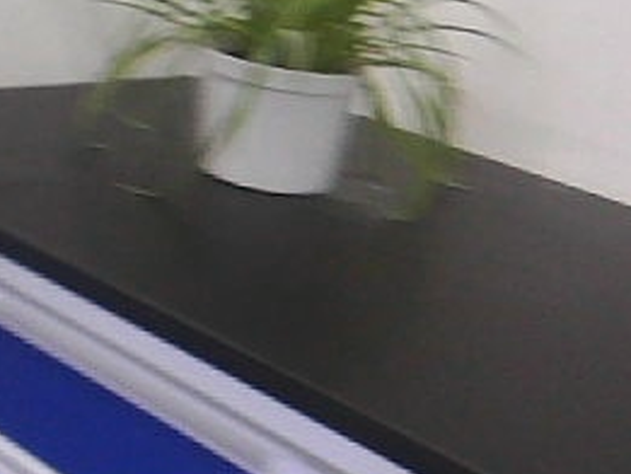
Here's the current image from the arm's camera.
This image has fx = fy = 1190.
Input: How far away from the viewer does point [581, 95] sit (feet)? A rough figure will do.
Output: 5
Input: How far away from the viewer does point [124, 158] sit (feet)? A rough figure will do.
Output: 4
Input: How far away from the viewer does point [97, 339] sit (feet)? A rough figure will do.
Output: 3
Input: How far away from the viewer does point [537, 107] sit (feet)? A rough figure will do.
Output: 5
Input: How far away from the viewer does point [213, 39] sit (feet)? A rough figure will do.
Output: 4
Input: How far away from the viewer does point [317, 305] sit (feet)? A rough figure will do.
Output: 3
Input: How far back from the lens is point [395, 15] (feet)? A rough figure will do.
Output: 4
